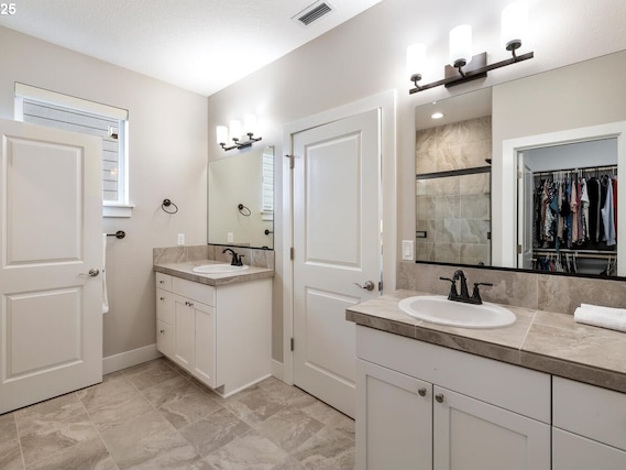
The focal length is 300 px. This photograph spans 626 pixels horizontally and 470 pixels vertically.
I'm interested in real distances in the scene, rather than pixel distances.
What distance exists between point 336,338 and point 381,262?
658 millimetres

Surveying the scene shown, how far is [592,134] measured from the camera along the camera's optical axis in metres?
1.25

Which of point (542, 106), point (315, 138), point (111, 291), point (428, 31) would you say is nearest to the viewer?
point (542, 106)

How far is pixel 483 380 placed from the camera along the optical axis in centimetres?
106

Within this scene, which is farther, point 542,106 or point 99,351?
point 99,351

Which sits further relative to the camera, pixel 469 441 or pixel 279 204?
pixel 279 204

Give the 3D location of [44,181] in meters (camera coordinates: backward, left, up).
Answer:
(-2.21, 1.92, 0.39)

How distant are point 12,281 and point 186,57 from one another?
2.10 m

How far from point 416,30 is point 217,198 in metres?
2.32

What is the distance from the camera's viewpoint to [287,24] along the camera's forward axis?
6.95 ft

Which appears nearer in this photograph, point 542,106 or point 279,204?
point 542,106

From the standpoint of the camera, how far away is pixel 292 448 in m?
1.75

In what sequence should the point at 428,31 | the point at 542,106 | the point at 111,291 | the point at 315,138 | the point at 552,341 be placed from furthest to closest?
the point at 111,291, the point at 315,138, the point at 428,31, the point at 542,106, the point at 552,341

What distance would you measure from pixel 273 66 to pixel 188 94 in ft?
3.70

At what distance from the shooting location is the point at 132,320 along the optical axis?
2833mm

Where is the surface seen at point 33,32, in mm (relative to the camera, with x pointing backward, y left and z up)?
(-2256, 2040, 1480)

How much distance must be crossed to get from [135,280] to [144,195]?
2.60 ft

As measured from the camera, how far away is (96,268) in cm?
245

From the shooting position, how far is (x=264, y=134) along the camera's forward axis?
268 centimetres

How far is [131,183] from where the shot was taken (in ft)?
9.19

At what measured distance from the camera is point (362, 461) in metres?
1.42

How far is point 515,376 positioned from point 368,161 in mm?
1374

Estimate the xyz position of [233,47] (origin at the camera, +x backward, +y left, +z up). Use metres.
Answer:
(-2.40, 0.62, 1.47)
